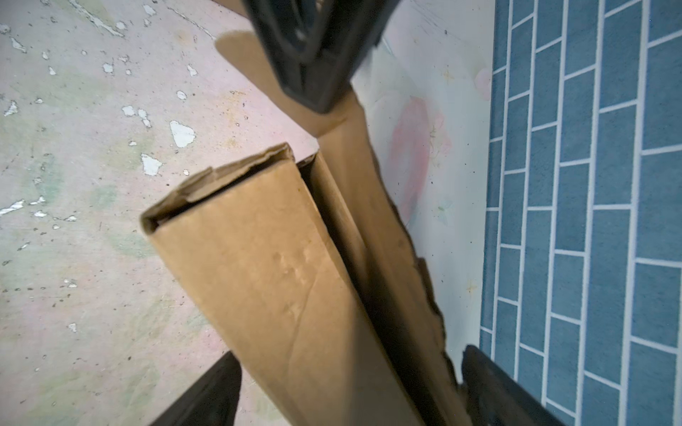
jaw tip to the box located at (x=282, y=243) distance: 5 centimeters
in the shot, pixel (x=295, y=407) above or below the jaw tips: below
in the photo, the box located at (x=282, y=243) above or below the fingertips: above
